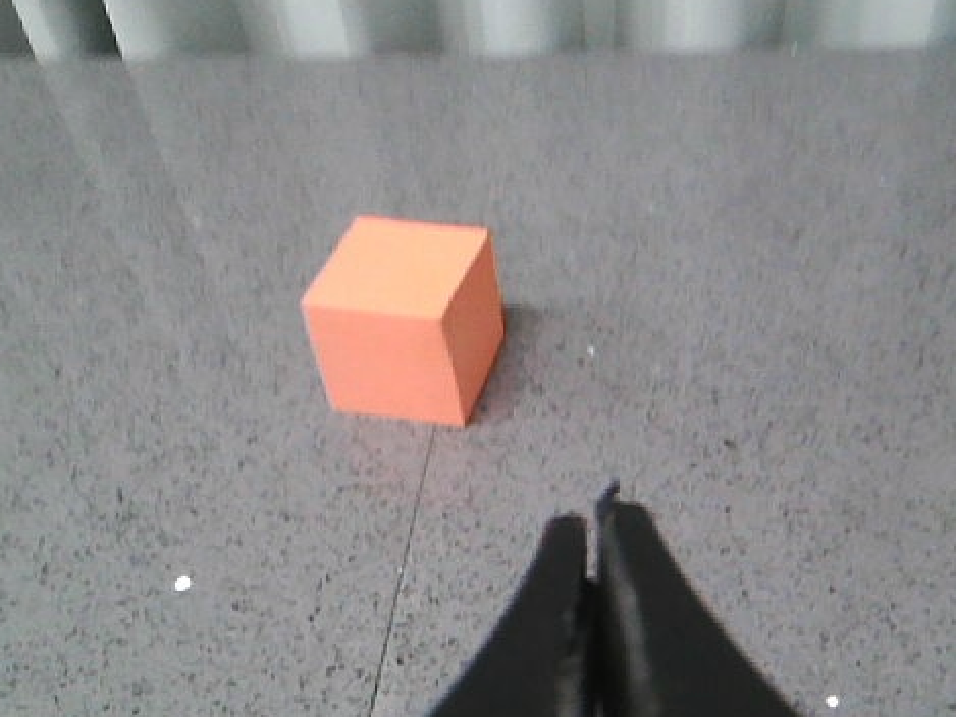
Q1. The orange cube @ (404, 302): still ahead of the fingertips after they advance 20 centimetres in the direction they face? (yes/no)
A1. Yes

Q2. What lateral offset do the fingertips have to make up to be aligned with the orange cube @ (404, 302)? Round it.
A2. Left 7 centimetres

